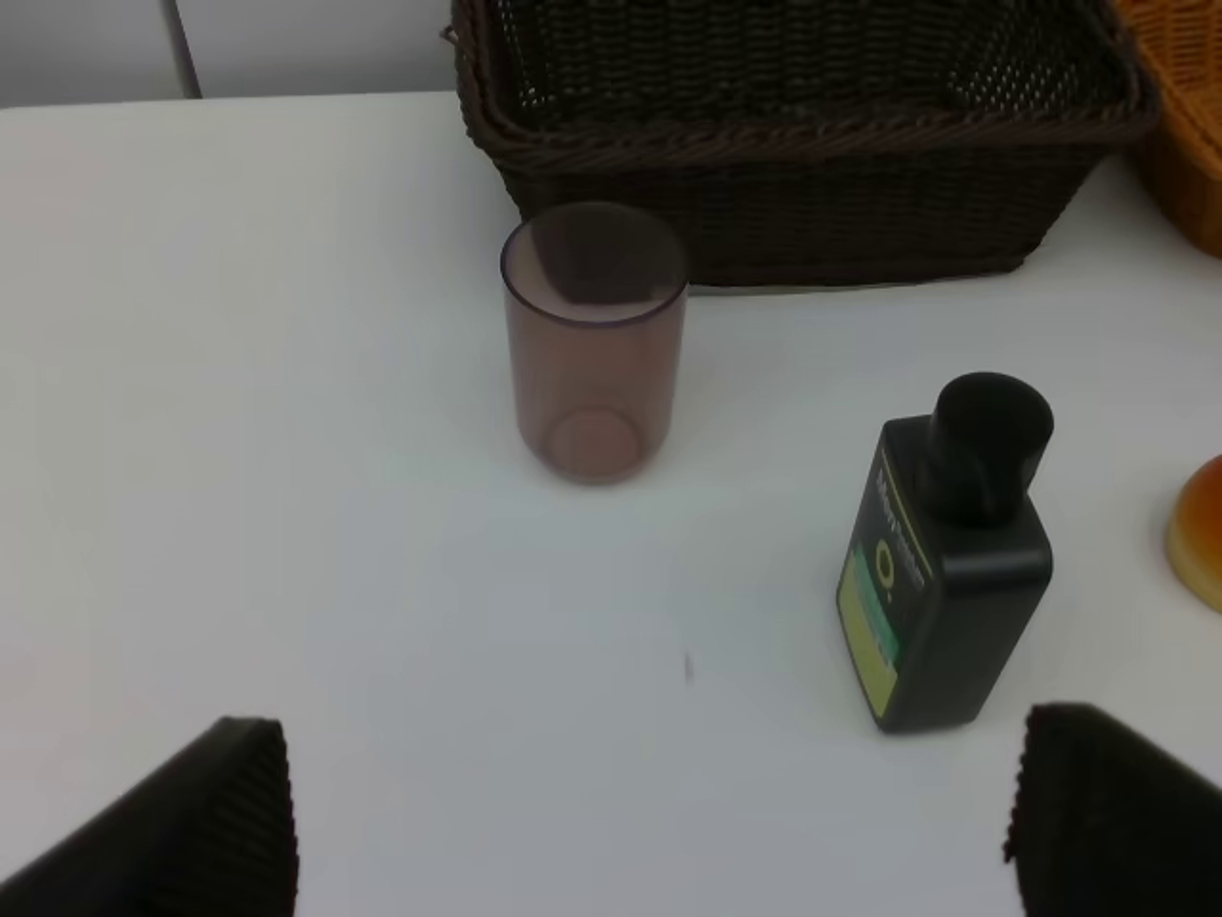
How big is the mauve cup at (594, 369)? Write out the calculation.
True span ≈ 10.9 cm
Edge pixels: (594, 203), (594, 482)
Span in pixels = 482 − 203 = 279 px
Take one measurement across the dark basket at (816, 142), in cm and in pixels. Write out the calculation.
True span ≈ 26.8 cm
Edge pixels: (476, 142), (1129, 142)
Span in pixels = 1129 − 476 = 653 px
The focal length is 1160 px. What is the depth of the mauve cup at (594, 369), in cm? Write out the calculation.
Depth = focal length × true span / span in pixels = 1160 × 10.9 / 279 = 45.3 cm
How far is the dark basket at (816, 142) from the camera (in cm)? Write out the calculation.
Depth = focal length × true span / span in pixels = 1160 × 26.8 / 653 = 47.6 cm
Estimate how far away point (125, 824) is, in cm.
9.6
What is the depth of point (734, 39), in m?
0.608
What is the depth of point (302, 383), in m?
0.502
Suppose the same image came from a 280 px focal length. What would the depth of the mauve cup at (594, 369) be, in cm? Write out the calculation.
Depth = focal length × true span / span in pixels = 280 × 10.9 / 279 = 10.9 cm
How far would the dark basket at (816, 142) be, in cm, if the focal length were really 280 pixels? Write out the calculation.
Depth = focal length × true span / span in pixels = 280 × 26.8 / 653 = 11.5 cm
